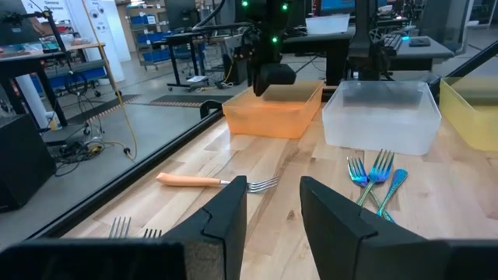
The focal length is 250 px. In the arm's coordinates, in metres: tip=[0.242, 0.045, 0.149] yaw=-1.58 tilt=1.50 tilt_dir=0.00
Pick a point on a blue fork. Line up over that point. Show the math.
Blue fork: at (355, 164)
Spot straight below the gripper: below the image
Gap right in the image ≈ 0.147 m
Gap up in the image ≈ 0.272 m
Image right, in the arm's axes = (cos(yaw), sin(yaw)) = (cos(-1.58), sin(-1.58)) = (-0.009, -1.000)
Image up, in the arm's axes = (-sin(yaw), cos(yaw)) = (1.000, -0.009)
Move = gap right × image right + gap up × image up = 0.147 × (-0.009, -1.000) + 0.272 × (1.000, -0.009) = (0.271, -0.149) m
Goal = tip + move = (0.242, 0.045) + (0.271, -0.149) = (0.513, -0.104) m
Length of the move = √(0.271² + (-0.149)²) = 0.309 m
Lined up to begin with (within 0.02 m)? 0.309 ≥ 0.02, so no
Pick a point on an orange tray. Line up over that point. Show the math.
Orange tray: at (274, 115)
Spot straight below the gripper: below the image
Gap right in the image ≈ 0.026 m
Gap up in the image ≈ 0.398 m
Image right, in the arm's axes = (cos(yaw), sin(yaw)) = (cos(-1.58), sin(-1.58)) = (-0.009, -1.000)
Image up, in the arm's axes = (-sin(yaw), cos(yaw)) = (1.000, -0.009)
Move = gap right × image right + gap up × image up = 0.026 × (-0.009, -1.000) + 0.398 × (1.000, -0.009) = (0.398, -0.030) m
Goal = tip + move = (0.242, 0.045) + (0.398, -0.030) = (0.640, 0.015) m
Length of the move = √(0.398² + (-0.030)²) = 0.399 m
Lined up to begin with (within 0.02 m)? 0.399 ≥ 0.02, so no
